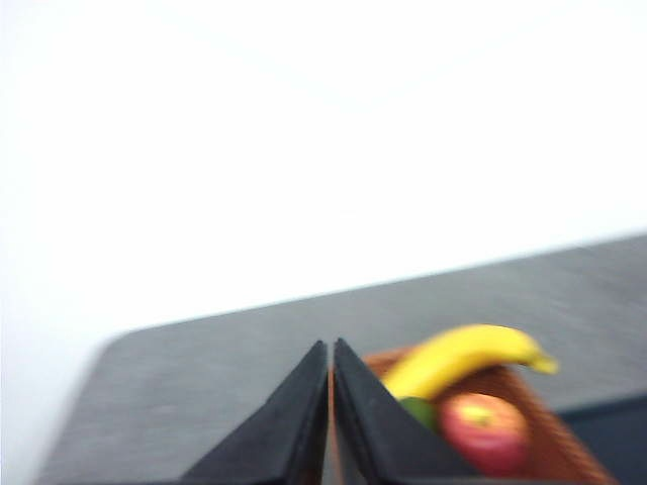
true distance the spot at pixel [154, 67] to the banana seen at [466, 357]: 21in.
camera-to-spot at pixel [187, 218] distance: 28in.
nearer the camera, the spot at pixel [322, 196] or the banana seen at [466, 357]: The banana seen at [466, 357].
